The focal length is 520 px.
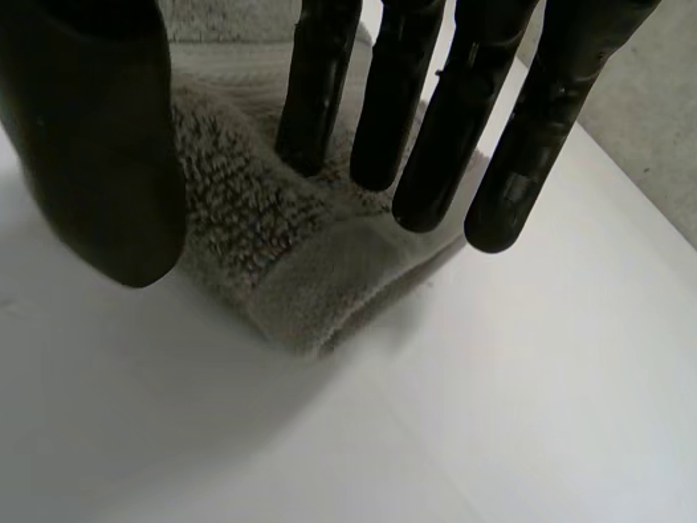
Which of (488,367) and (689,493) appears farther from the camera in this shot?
(689,493)

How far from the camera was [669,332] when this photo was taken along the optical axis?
1.135 feet

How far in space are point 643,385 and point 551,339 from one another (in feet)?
0.247

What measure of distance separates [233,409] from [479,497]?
79mm

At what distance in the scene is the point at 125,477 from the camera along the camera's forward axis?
0.313 ft

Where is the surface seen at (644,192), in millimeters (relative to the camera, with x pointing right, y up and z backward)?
(329, 77, -588)

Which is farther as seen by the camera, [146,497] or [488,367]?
[488,367]

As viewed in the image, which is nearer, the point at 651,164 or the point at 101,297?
the point at 101,297

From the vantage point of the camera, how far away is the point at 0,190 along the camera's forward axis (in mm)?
114

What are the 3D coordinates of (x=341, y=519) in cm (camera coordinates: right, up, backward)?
(-0.2, -5.9, -11.9)

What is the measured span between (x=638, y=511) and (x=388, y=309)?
0.418ft

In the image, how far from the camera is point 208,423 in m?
0.112

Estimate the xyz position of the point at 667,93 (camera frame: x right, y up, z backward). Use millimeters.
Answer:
(330, 174, -547)

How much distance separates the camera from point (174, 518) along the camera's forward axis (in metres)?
0.097

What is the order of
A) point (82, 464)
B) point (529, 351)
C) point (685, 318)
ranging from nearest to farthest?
1. point (82, 464)
2. point (529, 351)
3. point (685, 318)

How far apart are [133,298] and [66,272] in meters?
0.015

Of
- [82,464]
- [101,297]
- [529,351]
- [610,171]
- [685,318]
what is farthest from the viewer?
[610,171]

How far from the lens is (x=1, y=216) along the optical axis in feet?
0.362

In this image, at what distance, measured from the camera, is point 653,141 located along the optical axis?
567mm

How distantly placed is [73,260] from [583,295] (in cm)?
25.9

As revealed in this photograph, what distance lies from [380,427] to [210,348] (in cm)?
5.2

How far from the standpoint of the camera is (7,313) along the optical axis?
3.88 inches

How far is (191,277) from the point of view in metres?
0.129
